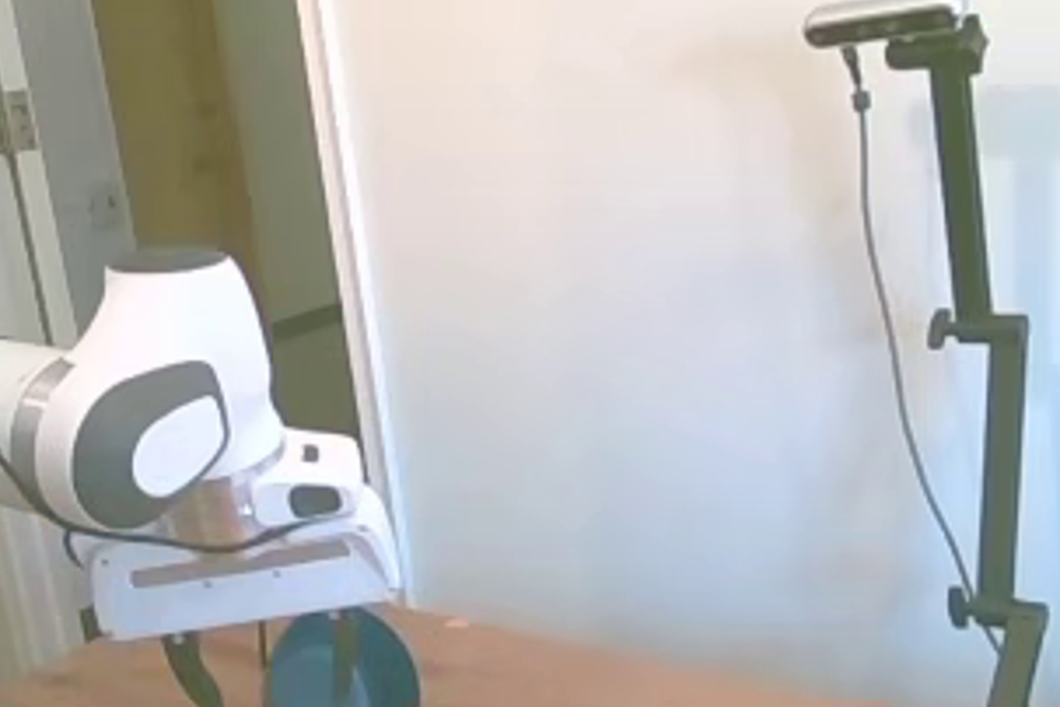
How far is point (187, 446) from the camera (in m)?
0.75
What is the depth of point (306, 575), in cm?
88.3
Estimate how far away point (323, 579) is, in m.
0.89
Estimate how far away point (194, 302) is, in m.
0.77
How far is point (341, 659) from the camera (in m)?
0.92
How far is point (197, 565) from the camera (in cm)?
87.7
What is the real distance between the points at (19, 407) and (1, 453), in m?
0.03
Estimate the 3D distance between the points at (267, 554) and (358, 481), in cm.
8.1
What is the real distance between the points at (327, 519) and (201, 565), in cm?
9.1
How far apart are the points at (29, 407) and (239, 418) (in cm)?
12.7
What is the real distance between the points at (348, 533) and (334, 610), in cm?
6.5
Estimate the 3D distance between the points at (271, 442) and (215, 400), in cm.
7.5
